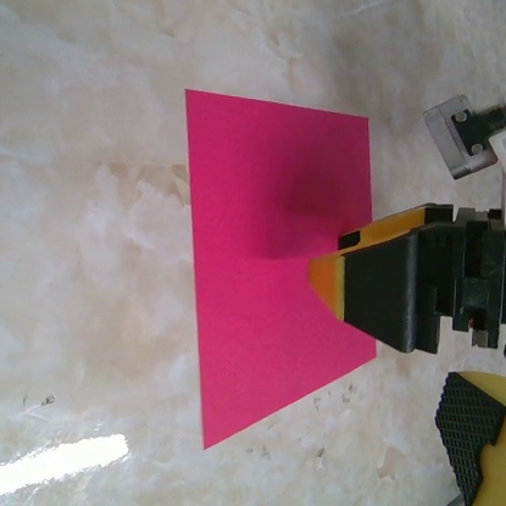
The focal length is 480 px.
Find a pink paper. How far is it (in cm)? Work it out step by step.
Pixel: (278, 171)
Opposite edges: (276, 103), (291, 403)
Span in the image = √((291 - 276)² + (403 - 103)²) = 300 px
Physical span ≈ 18.9 cm
Distance = focal length × physical span / span in the image = 480 × 18.9 / 300 = 30.2 cm
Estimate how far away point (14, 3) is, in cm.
18.6
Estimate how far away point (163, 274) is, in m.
0.236
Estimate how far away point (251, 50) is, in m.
0.281
